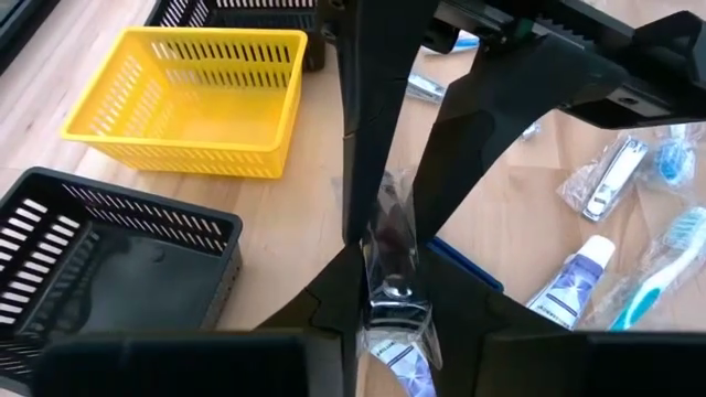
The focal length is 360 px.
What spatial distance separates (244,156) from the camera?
9.19 inches

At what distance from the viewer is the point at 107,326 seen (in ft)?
0.741

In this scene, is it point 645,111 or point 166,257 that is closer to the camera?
point 645,111

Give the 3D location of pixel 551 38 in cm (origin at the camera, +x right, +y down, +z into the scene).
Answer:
(5.1, -4.3, 9.3)

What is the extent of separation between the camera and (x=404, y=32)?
88 millimetres

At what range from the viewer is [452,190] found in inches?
4.16

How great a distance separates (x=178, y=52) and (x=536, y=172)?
29.9 cm

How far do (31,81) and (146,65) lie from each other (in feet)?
0.466

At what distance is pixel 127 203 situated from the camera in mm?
222

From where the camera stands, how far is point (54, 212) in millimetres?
240

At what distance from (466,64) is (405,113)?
3.16 inches

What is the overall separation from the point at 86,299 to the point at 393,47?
25.9cm

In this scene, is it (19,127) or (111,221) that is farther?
(19,127)

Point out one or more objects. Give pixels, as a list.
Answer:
- small clear packet [388,238]

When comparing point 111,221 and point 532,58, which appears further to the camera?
point 111,221

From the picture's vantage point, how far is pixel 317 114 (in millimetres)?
302

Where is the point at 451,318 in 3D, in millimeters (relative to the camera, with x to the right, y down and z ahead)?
(19, 22, 69)

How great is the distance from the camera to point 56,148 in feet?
0.977
